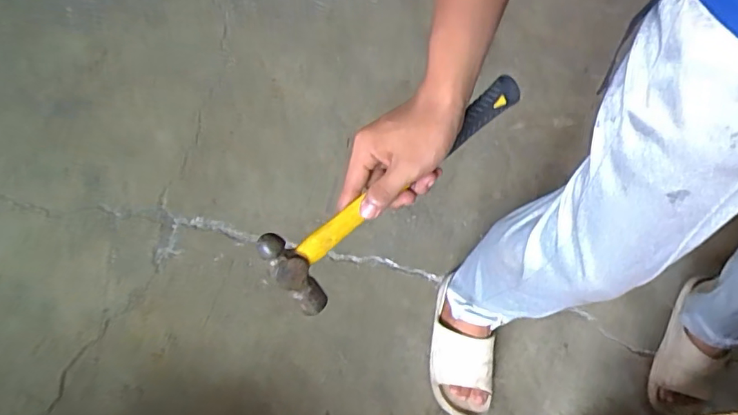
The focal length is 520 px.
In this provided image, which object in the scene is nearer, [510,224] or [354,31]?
[510,224]

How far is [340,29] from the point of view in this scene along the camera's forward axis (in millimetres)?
1333

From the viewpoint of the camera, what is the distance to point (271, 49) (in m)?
1.26

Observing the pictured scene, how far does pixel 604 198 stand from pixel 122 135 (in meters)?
0.97

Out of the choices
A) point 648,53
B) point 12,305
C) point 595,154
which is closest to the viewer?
point 648,53

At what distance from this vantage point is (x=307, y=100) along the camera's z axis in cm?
121.7

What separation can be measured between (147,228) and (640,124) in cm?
88.0

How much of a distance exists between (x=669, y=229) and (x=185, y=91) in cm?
101.8

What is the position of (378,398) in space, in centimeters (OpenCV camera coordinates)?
(1.8, 33.8, 91.0)

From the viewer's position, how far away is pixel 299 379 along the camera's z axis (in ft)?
2.97

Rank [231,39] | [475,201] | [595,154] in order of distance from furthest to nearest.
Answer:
[231,39] > [475,201] > [595,154]

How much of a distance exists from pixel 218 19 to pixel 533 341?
3.437ft

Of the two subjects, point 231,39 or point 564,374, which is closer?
point 564,374

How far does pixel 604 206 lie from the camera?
0.47 meters

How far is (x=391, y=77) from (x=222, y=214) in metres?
0.56

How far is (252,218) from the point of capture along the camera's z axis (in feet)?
3.41

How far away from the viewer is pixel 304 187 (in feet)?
3.65

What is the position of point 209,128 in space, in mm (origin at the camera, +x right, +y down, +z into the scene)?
(-348, -172, 1122)

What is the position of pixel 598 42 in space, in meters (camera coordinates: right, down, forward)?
(0.629, -0.451, 1.409)

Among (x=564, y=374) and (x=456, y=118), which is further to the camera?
(x=564, y=374)

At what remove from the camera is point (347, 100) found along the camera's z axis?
1.22 metres

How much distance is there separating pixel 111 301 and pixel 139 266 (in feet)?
0.25

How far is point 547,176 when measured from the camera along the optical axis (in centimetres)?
117.0
